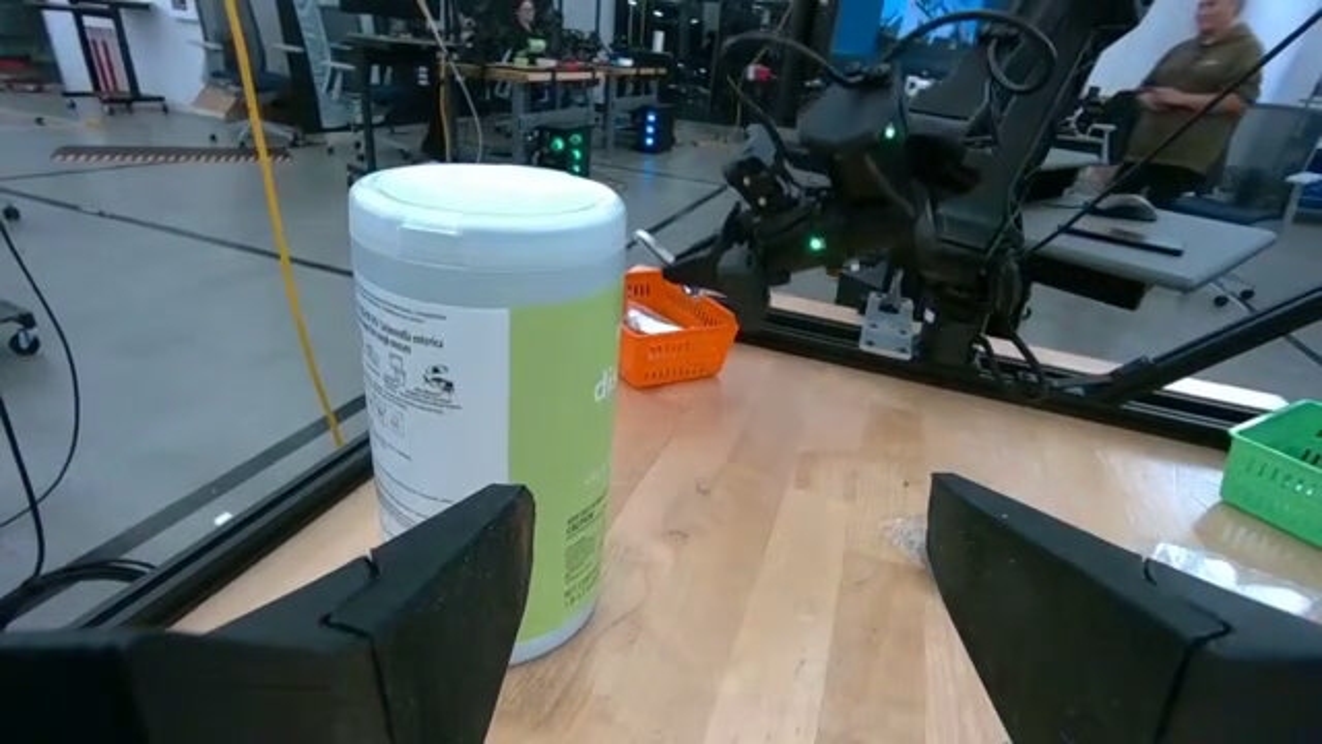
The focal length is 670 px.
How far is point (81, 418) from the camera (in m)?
1.874
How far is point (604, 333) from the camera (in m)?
0.268
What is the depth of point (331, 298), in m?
2.776
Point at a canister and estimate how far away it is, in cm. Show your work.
Location: (486, 404)
Opposite edges: (368, 414), (612, 414)
Apparent size = 612 - 368 = 244 px
Actual size ≈ 9.9 cm
Distance from the camera = focal length × actual size / apparent size = 670 × 9.9 / 244 = 27.2 cm
